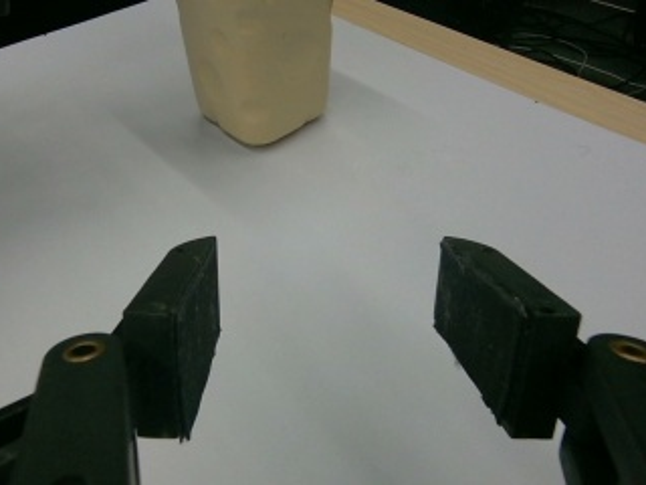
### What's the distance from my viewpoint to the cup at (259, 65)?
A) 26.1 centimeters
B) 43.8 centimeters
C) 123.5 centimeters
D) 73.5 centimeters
A

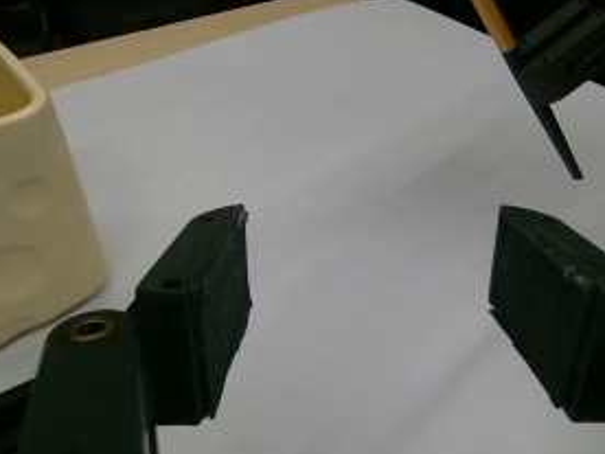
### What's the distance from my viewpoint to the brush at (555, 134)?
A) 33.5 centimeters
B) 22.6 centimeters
B

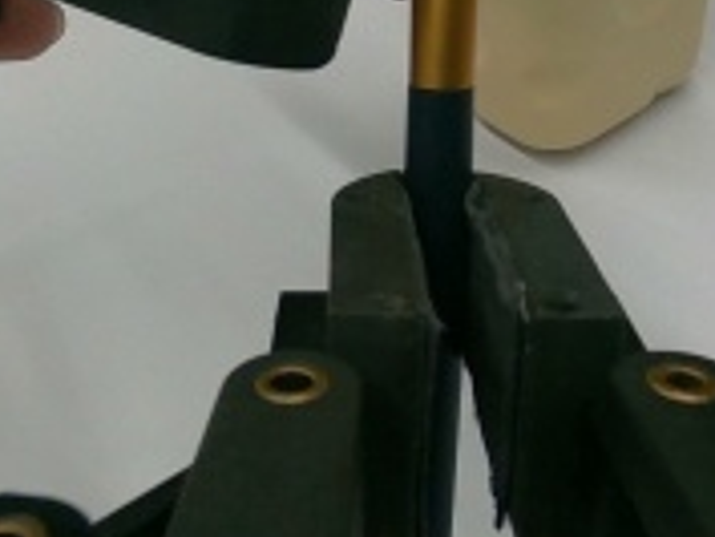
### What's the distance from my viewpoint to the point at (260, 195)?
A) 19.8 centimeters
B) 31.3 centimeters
B

